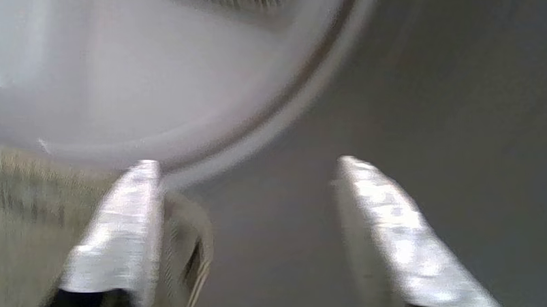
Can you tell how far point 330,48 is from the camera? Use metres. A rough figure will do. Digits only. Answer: 0.57
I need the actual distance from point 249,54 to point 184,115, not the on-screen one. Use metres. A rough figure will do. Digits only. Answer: 0.11
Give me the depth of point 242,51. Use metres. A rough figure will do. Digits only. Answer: 0.57
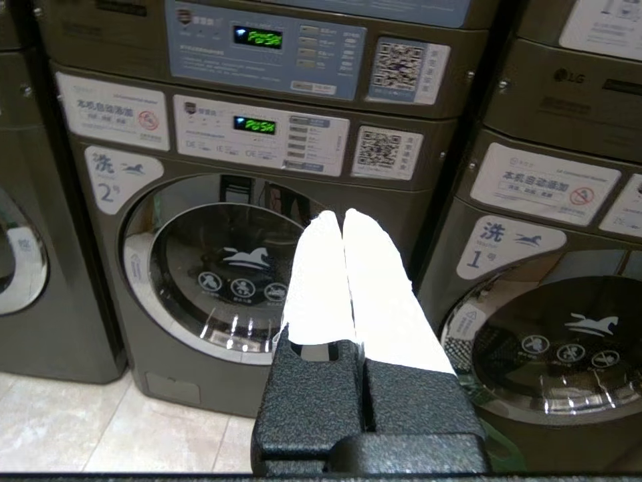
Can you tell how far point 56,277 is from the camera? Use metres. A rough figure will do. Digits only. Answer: 1.00
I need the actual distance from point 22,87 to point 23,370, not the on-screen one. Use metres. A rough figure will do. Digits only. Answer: 0.92
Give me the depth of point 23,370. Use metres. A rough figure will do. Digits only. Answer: 1.26
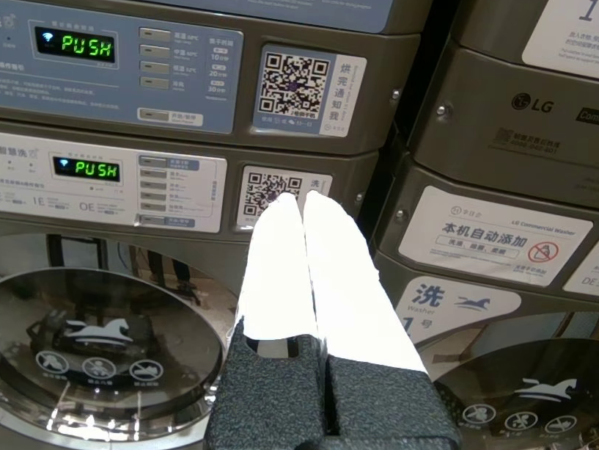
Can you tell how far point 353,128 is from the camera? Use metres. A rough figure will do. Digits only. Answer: 0.50
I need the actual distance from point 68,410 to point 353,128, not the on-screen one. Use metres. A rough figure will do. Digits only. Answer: 0.71
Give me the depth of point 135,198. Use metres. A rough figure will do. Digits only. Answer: 0.53
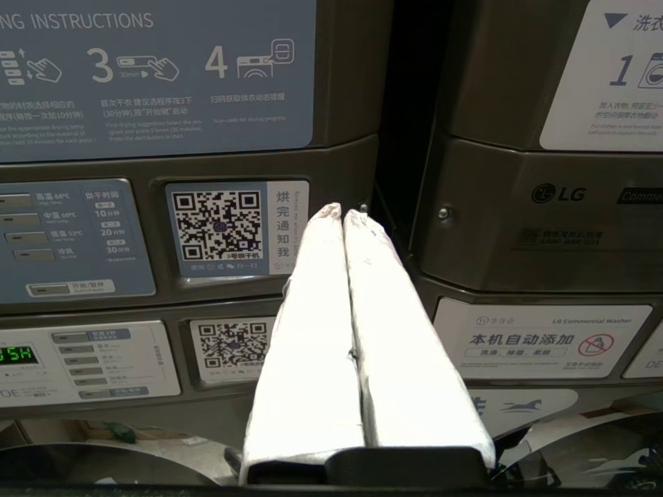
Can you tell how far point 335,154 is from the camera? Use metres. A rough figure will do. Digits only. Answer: 0.31
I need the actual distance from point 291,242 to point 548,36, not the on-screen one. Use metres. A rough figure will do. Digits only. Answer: 0.21
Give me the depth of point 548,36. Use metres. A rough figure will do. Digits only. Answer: 0.28
